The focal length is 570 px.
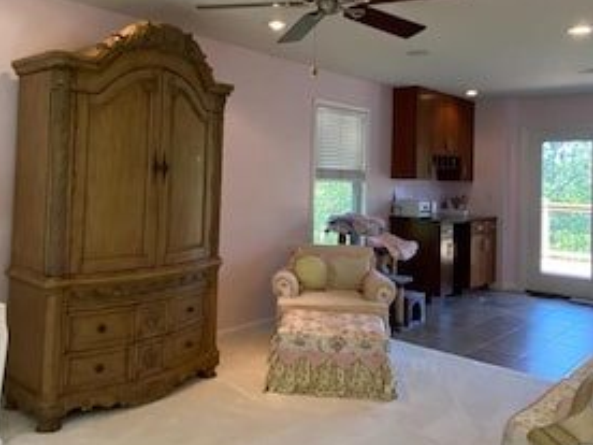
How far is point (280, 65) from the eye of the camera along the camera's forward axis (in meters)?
5.03

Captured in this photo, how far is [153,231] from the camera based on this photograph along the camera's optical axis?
11.3ft

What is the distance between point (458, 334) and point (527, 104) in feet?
11.4

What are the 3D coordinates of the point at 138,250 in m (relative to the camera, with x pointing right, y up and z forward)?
(-0.93, -0.14, 3.37)

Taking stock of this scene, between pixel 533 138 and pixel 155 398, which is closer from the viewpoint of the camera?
pixel 155 398

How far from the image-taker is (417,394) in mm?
3774

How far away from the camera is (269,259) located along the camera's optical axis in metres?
5.16

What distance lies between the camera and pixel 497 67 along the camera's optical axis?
5259 millimetres

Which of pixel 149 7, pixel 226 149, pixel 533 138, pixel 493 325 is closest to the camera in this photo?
pixel 149 7

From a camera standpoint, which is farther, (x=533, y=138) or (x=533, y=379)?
(x=533, y=138)

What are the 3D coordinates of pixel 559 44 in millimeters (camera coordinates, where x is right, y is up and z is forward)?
(2025, 1394, 4277)

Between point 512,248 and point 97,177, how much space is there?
19.1ft

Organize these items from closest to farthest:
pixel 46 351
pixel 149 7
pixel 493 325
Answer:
pixel 46 351 → pixel 149 7 → pixel 493 325

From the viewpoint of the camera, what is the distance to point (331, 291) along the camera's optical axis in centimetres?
441

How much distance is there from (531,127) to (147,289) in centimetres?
563

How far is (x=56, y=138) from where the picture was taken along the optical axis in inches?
119

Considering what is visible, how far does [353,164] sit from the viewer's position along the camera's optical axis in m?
6.02

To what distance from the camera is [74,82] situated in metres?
3.01

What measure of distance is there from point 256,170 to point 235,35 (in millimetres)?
1197

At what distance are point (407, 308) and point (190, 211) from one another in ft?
8.80

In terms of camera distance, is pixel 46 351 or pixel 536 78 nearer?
pixel 46 351

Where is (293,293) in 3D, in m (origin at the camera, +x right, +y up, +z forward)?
(-0.03, -0.48, 4.13)

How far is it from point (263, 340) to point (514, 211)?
4156mm
